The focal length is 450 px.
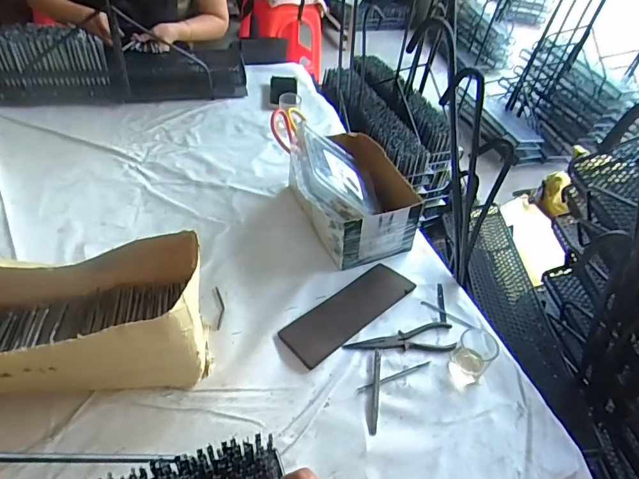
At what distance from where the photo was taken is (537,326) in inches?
37.78

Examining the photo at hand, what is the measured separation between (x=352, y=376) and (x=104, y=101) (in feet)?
3.23

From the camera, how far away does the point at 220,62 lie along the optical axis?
1278mm

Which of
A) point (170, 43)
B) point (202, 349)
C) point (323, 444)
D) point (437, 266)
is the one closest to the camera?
point (323, 444)

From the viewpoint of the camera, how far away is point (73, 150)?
104.2 centimetres

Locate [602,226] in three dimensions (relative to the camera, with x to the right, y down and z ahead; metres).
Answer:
(0.506, -0.023, 0.804)

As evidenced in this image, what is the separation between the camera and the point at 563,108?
2.48m

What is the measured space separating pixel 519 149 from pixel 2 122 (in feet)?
7.04

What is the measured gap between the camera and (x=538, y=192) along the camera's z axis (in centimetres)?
182.8

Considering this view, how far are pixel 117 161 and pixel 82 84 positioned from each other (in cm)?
28.4

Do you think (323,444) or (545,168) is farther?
(545,168)

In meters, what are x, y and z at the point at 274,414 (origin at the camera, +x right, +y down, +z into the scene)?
(-0.065, 0.250, 0.645)

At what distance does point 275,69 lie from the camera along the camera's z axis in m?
1.39

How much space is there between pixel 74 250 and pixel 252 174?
40.3 centimetres

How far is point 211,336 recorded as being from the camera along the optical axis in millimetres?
729

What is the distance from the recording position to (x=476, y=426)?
2.162 feet

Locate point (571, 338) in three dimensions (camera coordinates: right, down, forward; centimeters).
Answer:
(49.6, 19.4, 88.7)

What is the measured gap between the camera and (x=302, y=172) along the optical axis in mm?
835

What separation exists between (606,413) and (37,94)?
57.06 inches

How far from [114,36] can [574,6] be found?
87.19 inches

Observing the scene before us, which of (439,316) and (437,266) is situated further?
(437,266)

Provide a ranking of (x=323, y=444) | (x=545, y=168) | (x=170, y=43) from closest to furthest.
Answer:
(x=323, y=444) < (x=170, y=43) < (x=545, y=168)

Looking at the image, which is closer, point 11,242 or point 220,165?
point 11,242
